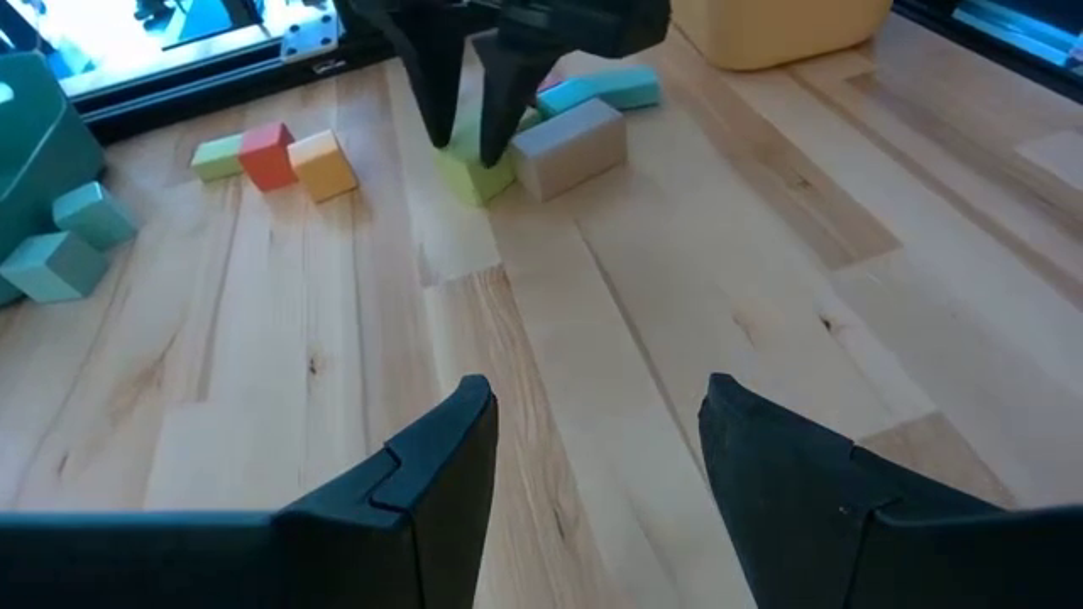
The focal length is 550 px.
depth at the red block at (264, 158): 14.0 in
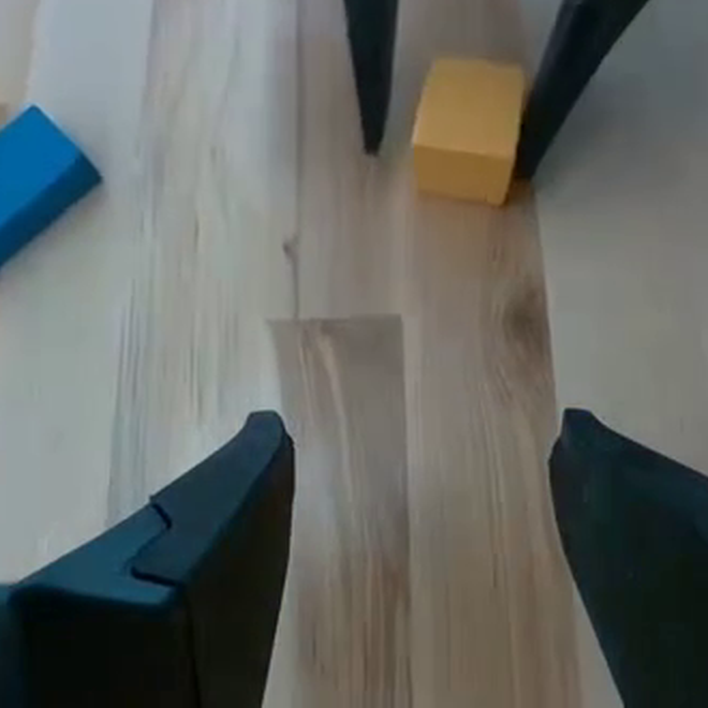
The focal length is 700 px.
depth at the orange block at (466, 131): 7.7 in
